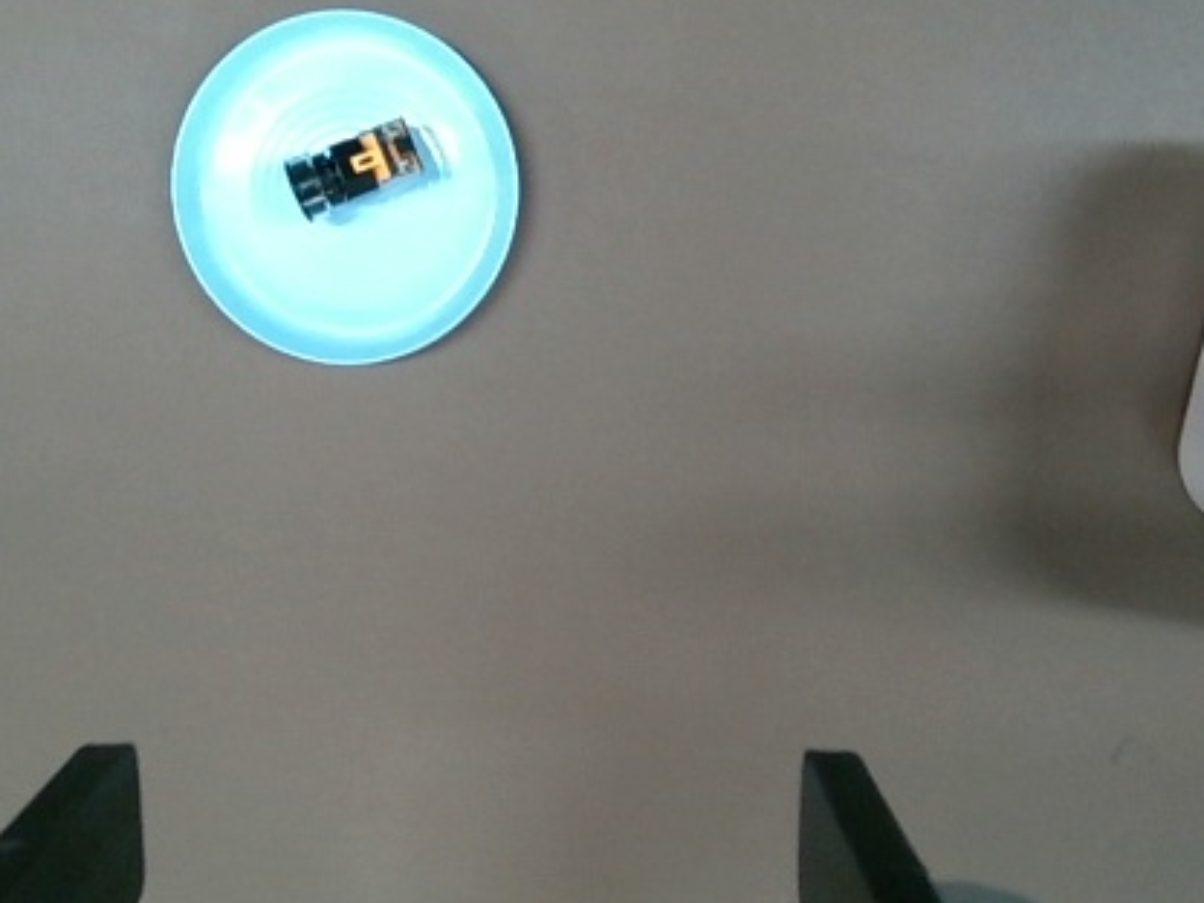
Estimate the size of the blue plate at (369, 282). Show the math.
Actual size ≈ 18.4 cm
Edges: (344, 13), (344, 363)
Size in pixels = 363 - 13 = 350 px
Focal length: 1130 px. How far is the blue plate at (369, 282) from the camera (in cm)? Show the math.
Depth = focal length * actual size / size in pixels = 1130 * 18.4 / 350 = 59.4 cm
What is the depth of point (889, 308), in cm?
60.8
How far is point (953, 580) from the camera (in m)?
0.628
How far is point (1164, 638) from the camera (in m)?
0.629
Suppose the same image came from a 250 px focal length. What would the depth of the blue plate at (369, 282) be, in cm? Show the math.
Depth = focal length * actual size / size in pixels = 250 * 18.4 / 350 = 13.1 cm
